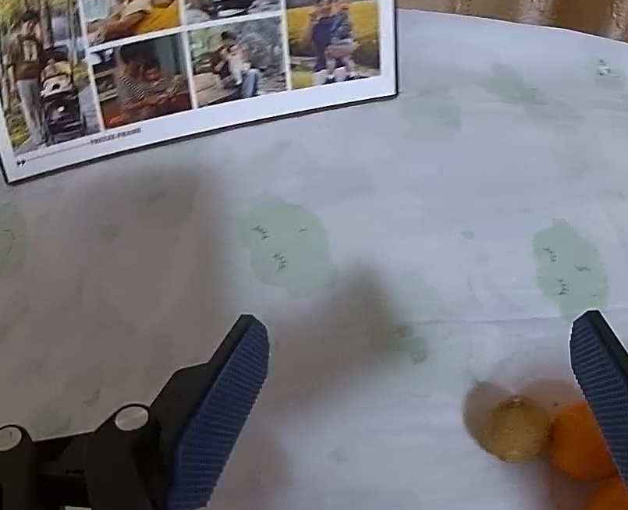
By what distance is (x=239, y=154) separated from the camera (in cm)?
30.1

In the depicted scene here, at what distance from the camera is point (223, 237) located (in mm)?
259

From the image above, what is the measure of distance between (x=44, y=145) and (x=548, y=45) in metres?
0.431

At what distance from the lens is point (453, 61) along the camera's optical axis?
0.374 m

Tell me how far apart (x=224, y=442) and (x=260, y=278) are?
0.150 m

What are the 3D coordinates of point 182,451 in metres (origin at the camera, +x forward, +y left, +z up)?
(0.079, 0.025, -0.035)

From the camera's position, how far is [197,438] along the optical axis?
8.4 cm

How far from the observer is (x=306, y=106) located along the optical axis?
32.5 cm

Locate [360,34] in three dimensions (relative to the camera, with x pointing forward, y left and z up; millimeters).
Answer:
(307, -28, 152)

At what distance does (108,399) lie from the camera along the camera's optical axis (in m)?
0.199

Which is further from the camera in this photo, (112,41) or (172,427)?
(112,41)

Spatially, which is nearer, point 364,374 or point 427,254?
point 364,374

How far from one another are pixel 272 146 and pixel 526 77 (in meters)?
0.230

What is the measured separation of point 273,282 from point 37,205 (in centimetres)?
17.1

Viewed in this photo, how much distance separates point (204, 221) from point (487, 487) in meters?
0.196

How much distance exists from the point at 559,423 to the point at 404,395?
0.067 meters

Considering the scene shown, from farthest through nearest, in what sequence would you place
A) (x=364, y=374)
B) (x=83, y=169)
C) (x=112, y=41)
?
(x=83, y=169), (x=112, y=41), (x=364, y=374)

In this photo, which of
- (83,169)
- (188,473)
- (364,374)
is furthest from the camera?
(83,169)

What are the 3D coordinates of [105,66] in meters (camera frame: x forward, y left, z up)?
(0.268, 0.138, 0.112)

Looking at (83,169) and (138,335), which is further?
(83,169)

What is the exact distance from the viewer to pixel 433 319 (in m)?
0.223

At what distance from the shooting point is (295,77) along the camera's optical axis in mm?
311

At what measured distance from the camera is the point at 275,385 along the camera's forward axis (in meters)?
0.205
